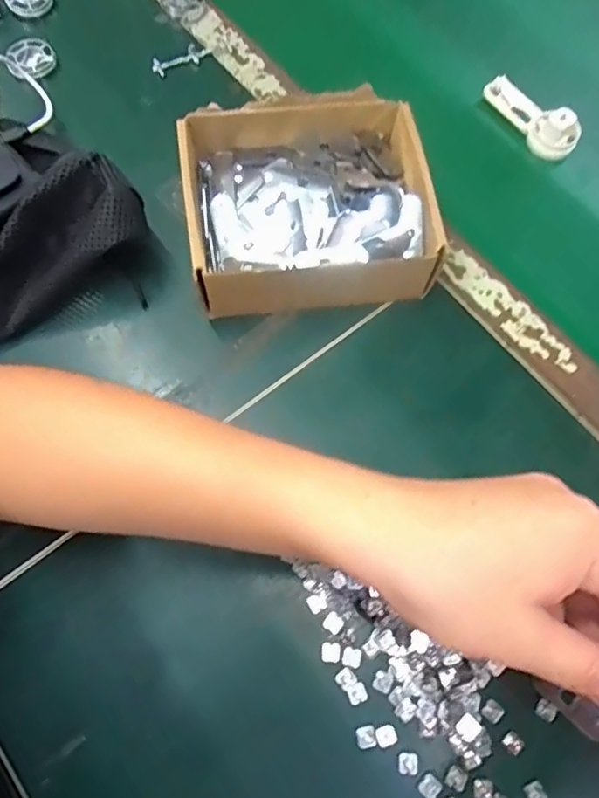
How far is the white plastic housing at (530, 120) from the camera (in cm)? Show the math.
Endpoints: (482, 91), (579, 140)
Physical size ≈ 9.2 cm
Apparent size = √((579 - 482)² + (140 - 91)²) = 109 px
Focal length ≈ 560 px
Depth = focal length · physical size / apparent size = 560 · 9.2 / 109 = 47.3 cm
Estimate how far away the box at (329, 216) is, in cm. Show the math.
Endpoints: (185, 218), (433, 186)
Physical size ≈ 18.4 cm
Apparent size = √((433 - 185)² + (218 - 186)²) = 250 px
Depth = focal length · physical size / apparent size = 560 · 18.4 / 250 = 41.2 cm
